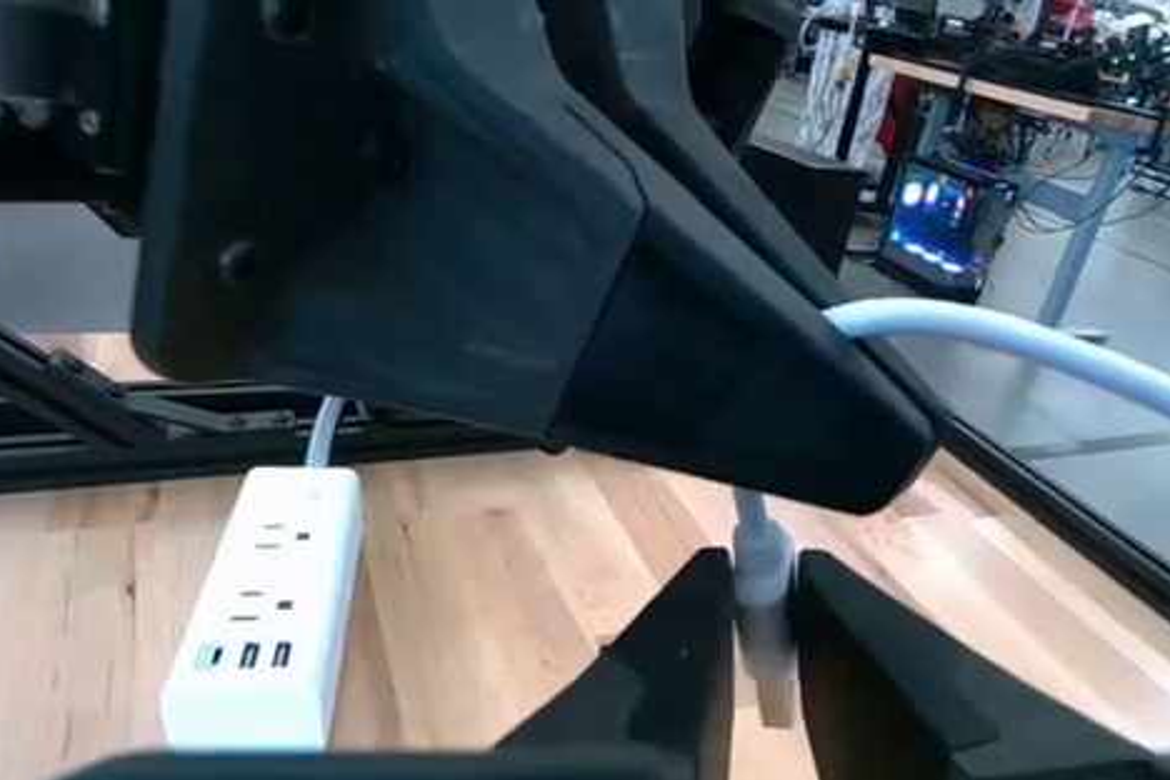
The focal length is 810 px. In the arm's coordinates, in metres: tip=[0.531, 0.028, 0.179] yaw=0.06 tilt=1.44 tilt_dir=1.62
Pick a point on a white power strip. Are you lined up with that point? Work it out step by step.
White power strip: at (253, 678)
Spot straight below the gripper: (769, 580)
Gap right in the image ~ -0.137 m
Gap up in the image ~ 0.109 m (measured in the arm's xy plane; from this camera angle, the point appears below the landing spot)
Image right, in the arm's axes = (cos(yaw), sin(yaw)) = (cos(0.06), sin(0.06)) = (0.998, 0.060)
Image up, in the arm's axes = (-sin(yaw), cos(yaw)) = (-0.060, 0.998)
Move = gap right * image right + gap up * image up = -0.137 * (0.998, 0.060) + 0.109 * (-0.060, 0.998) = (-0.143, 0.101) m
New position = tip + move = (0.531, 0.028) + (-0.143, 0.101) = (0.388, 0.129) m
Length of the move = sqrt((-0.143)**2 + 0.101**2) = 0.175 m
Lined up (within 0.02 m)? 0.175 >= 0.02, so no
